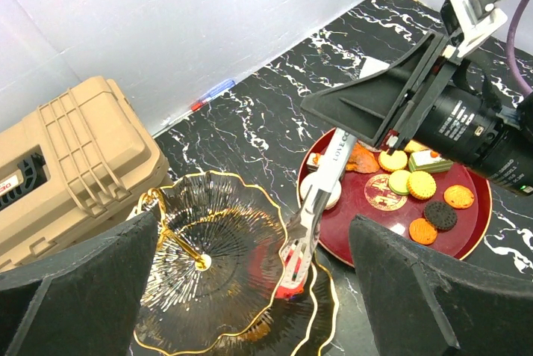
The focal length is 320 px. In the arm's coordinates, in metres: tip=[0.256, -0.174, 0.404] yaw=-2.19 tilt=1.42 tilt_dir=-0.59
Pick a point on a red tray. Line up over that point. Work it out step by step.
Red tray: pixel (369, 199)
Going straight down, the gripper lands at: (292, 306)
Offset right in the image ≈ 0.131 m
Offset up in the image ≈ 0.194 m
Image right, in the arm's axes = (cos(yaw), sin(yaw)) = (cos(-2.19), sin(-2.19)) = (-0.580, -0.814)
Image up, in the arm's axes = (-sin(yaw), cos(yaw)) = (0.814, -0.580)
Move = offset right * image right + offset up * image up = 0.131 * (-0.580, -0.814) + 0.194 * (0.814, -0.580) = (0.082, -0.219) m
New position = tip + move = (0.256, -0.174) + (0.082, -0.219) = (0.338, -0.393) m
Length of the move = sqrt(0.082^2 + (-0.219)^2) = 0.234 m
Lined up to begin with (within 0.02 m)? 0.234 >= 0.02, so no
